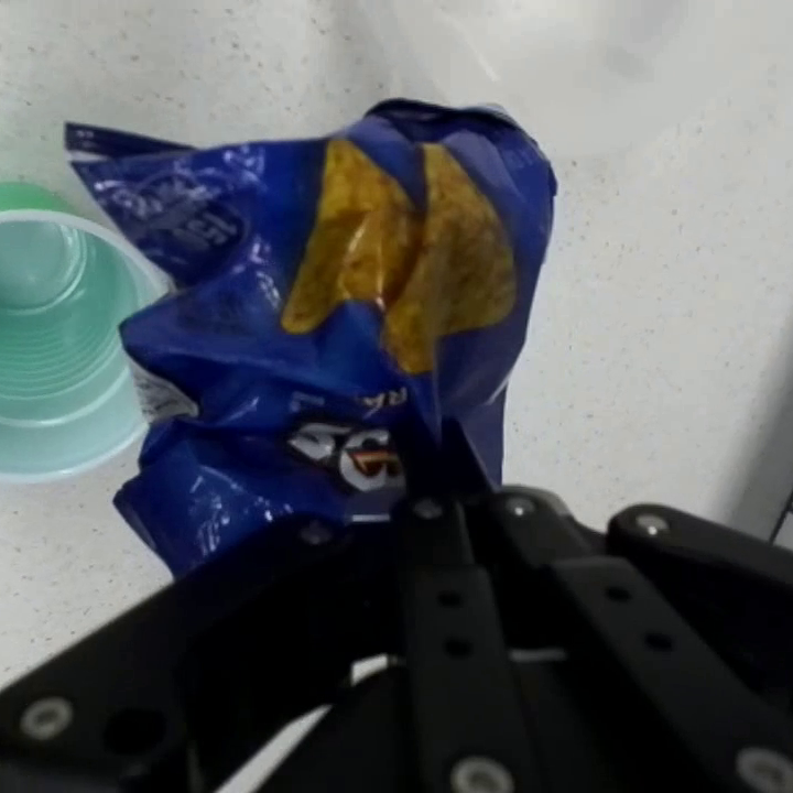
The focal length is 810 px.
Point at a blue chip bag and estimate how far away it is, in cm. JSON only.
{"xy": [349, 243], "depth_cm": 13.0}
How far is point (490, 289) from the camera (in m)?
0.14
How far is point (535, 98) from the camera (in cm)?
39.0
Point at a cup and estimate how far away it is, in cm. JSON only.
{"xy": [2, 372], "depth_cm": 30.3}
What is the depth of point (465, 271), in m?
0.14
